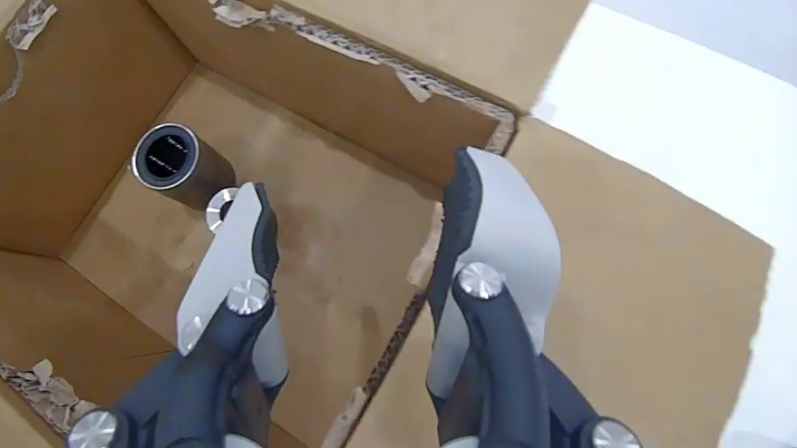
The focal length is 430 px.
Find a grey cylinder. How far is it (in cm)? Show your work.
Position in the image: (168, 149)
Edges: (142, 137), (213, 195)
Size in the image = sqrt((213 - 142)^2 + (195 - 137)^2) = 92 px
Actual size: about 6.6 cm
Distance = focal length * actual size / size in the image = 430 * 6.6 / 92 = 30.8 cm
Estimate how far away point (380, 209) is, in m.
0.35
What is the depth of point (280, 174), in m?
0.37
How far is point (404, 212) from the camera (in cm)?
34.5
